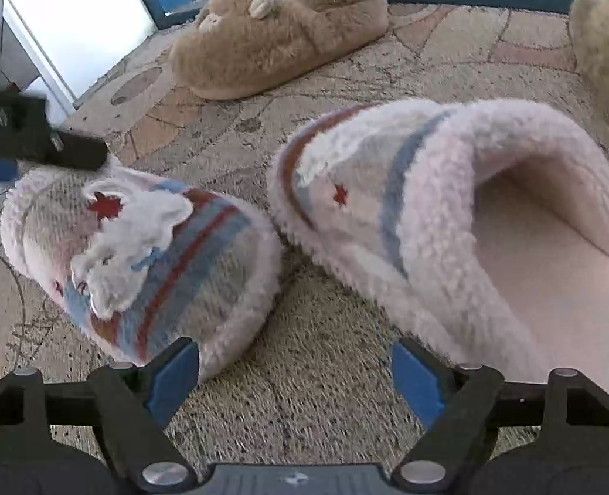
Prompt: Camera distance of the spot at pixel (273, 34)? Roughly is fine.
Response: About 35 centimetres from the camera.

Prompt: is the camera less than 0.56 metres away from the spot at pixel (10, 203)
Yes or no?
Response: Yes

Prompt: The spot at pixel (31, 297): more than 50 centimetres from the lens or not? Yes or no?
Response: No

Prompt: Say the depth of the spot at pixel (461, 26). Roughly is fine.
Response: 38 centimetres from the camera.

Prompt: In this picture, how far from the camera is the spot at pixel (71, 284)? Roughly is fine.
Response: About 21 centimetres.

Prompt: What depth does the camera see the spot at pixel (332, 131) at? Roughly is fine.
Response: 22 centimetres or so.

